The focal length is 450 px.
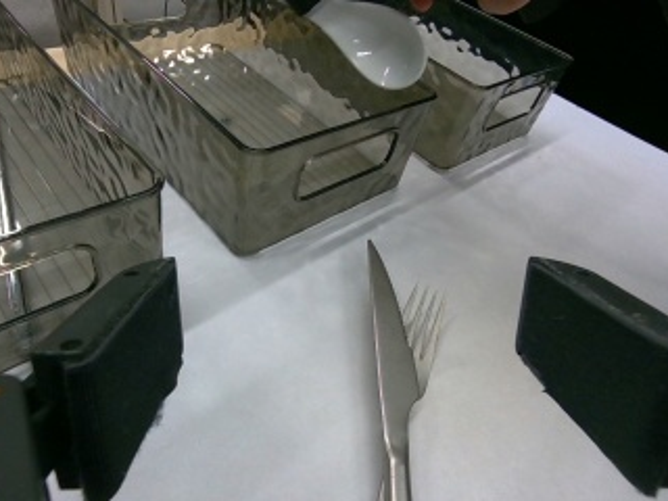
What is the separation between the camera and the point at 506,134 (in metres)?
0.416

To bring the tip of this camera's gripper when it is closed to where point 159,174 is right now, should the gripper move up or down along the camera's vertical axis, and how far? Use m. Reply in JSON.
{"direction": "up", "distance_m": 0.040}

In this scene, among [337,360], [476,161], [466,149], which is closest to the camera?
[337,360]

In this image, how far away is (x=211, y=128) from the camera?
0.749 feet

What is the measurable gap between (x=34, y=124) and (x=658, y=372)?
0.368 metres

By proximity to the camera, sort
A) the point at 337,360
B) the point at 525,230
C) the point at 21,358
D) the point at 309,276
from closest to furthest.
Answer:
the point at 21,358, the point at 337,360, the point at 309,276, the point at 525,230

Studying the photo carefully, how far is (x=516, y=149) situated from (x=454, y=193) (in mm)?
117

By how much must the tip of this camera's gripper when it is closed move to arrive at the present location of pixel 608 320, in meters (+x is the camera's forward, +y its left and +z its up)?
(-0.038, -0.040, -0.004)

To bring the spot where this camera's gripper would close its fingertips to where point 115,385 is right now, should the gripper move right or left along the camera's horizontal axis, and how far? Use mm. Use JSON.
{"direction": "left", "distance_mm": 38}

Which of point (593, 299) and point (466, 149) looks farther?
point (466, 149)

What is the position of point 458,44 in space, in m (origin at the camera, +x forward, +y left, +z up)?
(0.481, -0.130, 0.217)

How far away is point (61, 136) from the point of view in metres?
0.277

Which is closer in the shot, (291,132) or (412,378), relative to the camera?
(412,378)

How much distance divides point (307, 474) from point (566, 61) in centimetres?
40.1

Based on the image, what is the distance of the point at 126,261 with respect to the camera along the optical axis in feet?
0.642

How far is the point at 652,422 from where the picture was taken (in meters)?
0.069

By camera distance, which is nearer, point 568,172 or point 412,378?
point 412,378

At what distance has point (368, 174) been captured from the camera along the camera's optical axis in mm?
303

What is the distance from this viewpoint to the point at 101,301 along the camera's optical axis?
75mm

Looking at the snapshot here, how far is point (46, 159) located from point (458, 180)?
0.991ft

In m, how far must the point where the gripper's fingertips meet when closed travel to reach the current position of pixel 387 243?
0.193

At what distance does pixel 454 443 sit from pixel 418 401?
0.081ft

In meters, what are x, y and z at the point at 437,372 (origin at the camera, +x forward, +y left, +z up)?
(0.243, -0.055, -0.065)

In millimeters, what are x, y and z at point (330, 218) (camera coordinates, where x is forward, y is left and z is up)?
(308, 2, 22)

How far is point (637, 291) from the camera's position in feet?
1.071

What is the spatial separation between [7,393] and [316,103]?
360 millimetres

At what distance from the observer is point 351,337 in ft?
0.807
